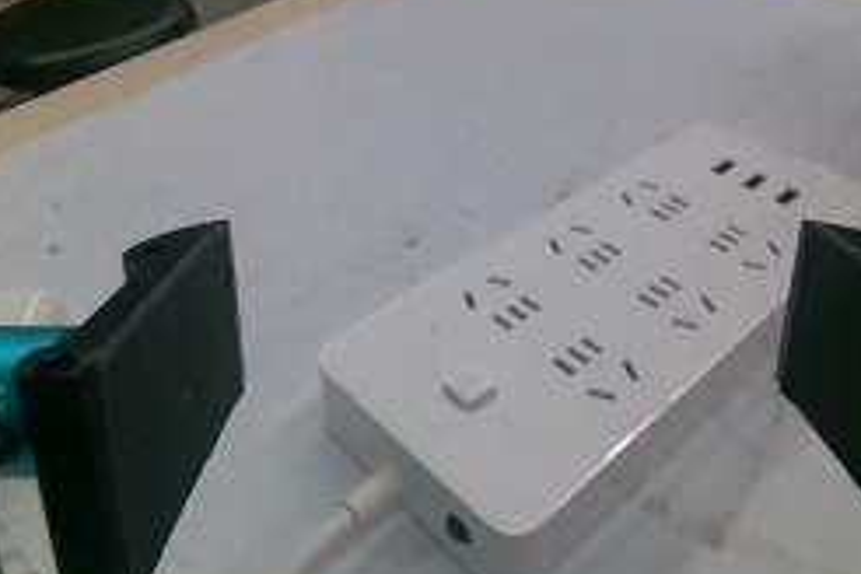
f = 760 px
- Do you know how wide the white power strip at (540, 372) is (centimeters)? Digits only.
= 8.7
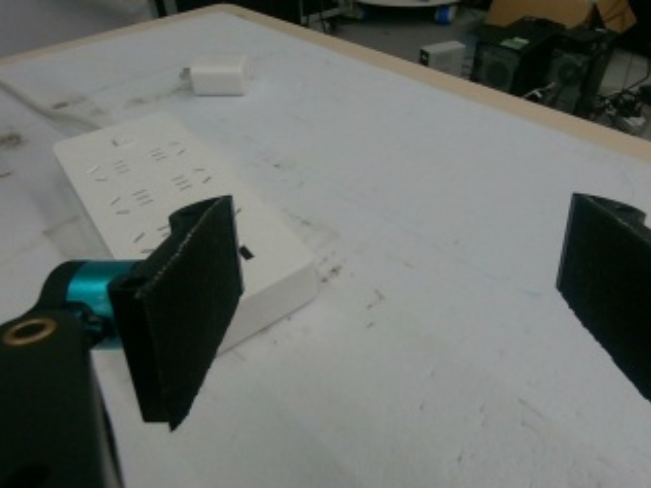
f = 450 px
- Do you know how wide the charger is (centimeters)? Digits only.
= 3.8
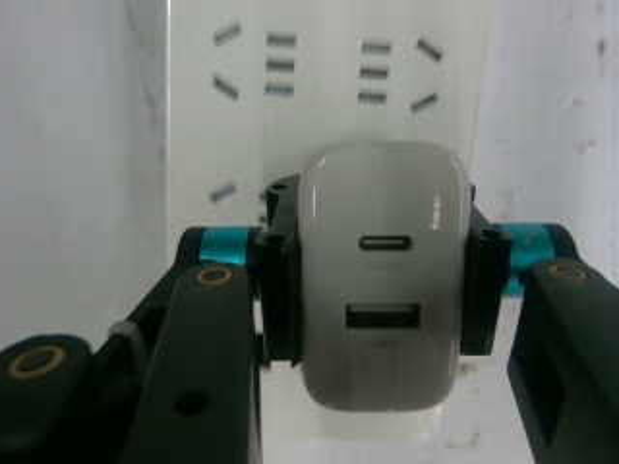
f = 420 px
- Do you know how wide the white USB wall charger is (centimeters)? Digits only.
= 2.4
